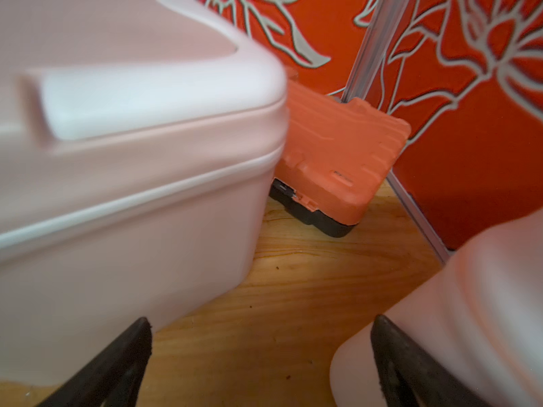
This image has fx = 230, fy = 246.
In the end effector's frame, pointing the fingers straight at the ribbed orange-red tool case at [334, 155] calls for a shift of 70 mm to the right and 22 mm up.
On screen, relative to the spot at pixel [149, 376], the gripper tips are higher.
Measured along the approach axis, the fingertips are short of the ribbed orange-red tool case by 161 mm.
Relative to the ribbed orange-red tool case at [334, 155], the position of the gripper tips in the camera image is lower.
